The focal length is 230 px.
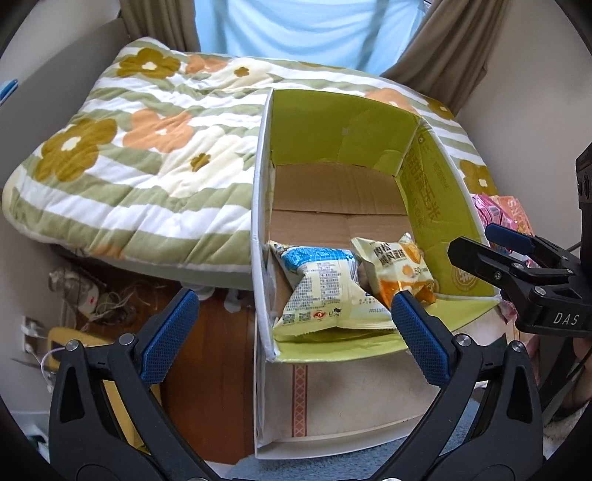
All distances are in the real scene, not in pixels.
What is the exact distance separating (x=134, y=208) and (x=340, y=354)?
1.906 feet

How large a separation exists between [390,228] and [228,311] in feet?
2.58

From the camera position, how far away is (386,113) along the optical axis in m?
0.31

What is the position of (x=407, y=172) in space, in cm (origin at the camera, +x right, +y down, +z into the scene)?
(19.6, -9.8, 36.0)

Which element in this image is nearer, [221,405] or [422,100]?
[221,405]

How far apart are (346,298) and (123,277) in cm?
111.0

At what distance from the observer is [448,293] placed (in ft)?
0.84

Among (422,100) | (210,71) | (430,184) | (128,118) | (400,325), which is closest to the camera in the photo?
(400,325)

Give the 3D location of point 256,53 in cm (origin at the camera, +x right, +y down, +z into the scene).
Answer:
(-25.3, -112.4, 113.2)

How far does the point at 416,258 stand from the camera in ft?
0.80

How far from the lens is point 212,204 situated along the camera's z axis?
1.713 ft

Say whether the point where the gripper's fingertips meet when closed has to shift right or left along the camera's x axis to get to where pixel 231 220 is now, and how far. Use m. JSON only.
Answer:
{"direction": "left", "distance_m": 0.147}

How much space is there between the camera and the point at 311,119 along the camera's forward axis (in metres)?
0.31

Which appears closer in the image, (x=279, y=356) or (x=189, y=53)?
(x=279, y=356)

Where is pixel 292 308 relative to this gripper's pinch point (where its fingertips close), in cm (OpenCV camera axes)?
(-0.3, 3.5, 5.8)

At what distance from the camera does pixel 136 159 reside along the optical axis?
21.01 inches

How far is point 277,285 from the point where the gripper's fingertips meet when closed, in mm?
127

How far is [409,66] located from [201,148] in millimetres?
1299

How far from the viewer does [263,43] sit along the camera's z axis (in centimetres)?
107.4

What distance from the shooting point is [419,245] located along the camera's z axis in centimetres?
32.5

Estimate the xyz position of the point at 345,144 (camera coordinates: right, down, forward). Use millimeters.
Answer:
(81, -139, 353)

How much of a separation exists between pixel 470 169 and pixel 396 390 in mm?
997

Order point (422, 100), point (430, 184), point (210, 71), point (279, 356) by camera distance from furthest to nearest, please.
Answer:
point (422, 100), point (210, 71), point (430, 184), point (279, 356)

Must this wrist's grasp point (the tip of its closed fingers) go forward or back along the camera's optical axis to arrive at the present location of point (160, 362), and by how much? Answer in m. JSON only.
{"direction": "back", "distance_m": 0.066}

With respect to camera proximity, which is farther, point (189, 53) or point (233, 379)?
point (189, 53)

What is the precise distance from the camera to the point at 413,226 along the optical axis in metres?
0.34

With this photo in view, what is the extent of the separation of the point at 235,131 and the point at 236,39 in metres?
0.98
